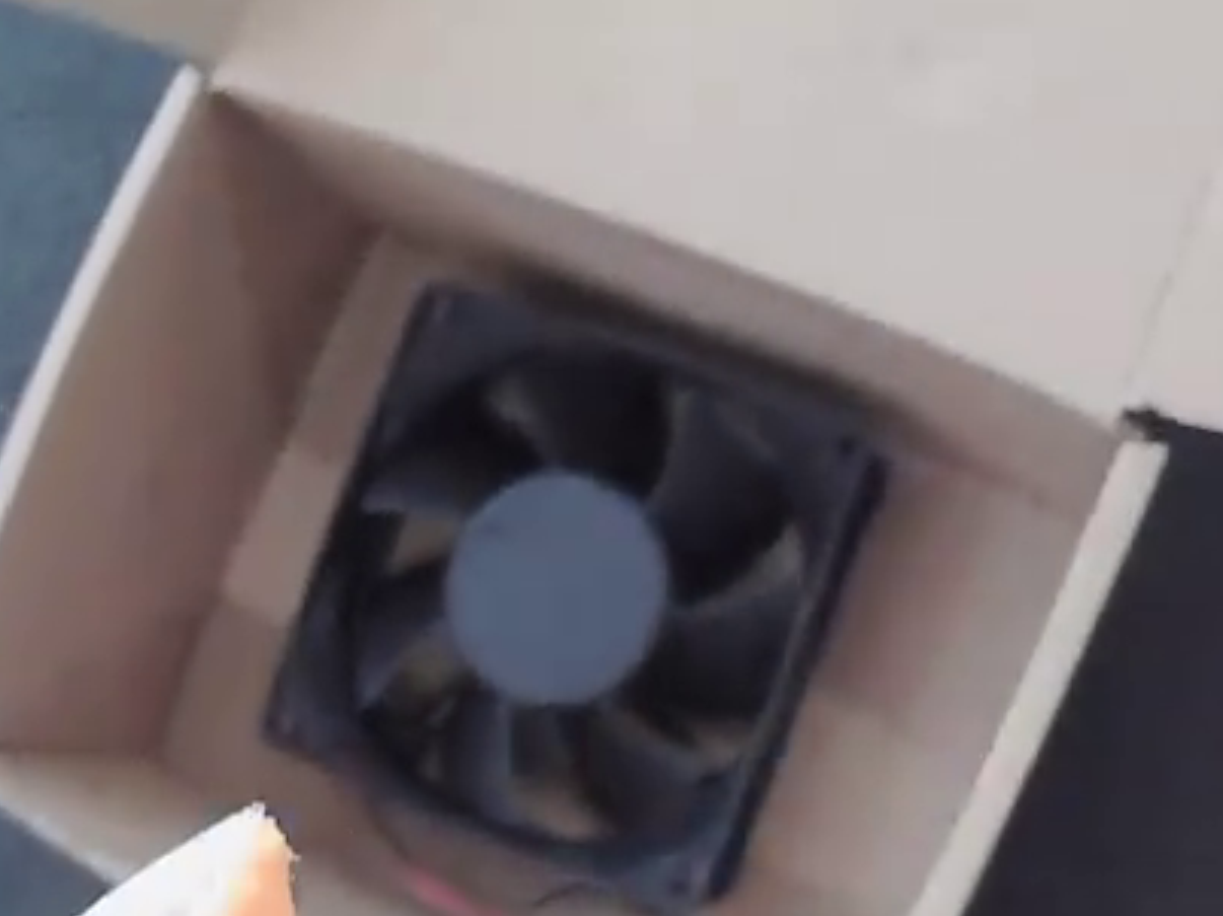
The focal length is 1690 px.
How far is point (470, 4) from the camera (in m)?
0.251
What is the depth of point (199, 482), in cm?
31.9
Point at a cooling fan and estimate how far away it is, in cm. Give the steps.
Pixel: (564, 594)
Edges: (483, 829), (668, 343)
Span in the image = sqrt((668 - 483)^2 + (829 - 343)^2) = 520 px
True span ≈ 9.7 cm
Distance = focal length * true span / span in the image = 1690 * 9.7 / 520 = 31.5 cm
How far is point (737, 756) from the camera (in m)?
0.305
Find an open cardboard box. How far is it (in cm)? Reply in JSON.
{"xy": [71, 488], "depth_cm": 27.6}
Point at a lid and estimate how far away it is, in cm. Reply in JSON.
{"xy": [771, 77], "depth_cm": 24.0}
